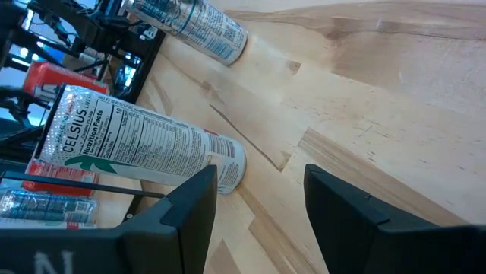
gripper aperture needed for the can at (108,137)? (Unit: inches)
2.1 in
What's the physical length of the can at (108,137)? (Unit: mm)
155 mm
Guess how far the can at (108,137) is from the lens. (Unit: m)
0.165 m
